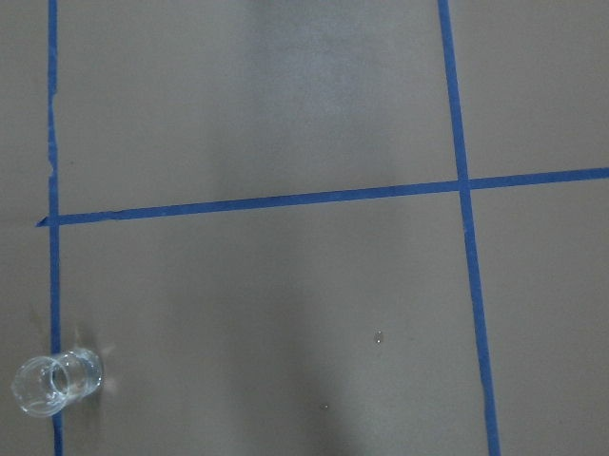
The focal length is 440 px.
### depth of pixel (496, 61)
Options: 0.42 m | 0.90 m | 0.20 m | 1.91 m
0.42 m

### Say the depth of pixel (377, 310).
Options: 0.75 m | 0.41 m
0.41 m

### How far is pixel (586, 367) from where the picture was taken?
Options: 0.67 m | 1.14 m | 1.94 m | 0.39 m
0.39 m

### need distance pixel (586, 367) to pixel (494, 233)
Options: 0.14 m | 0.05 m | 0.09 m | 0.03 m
0.14 m

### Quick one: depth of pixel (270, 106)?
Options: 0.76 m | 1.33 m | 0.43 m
0.43 m

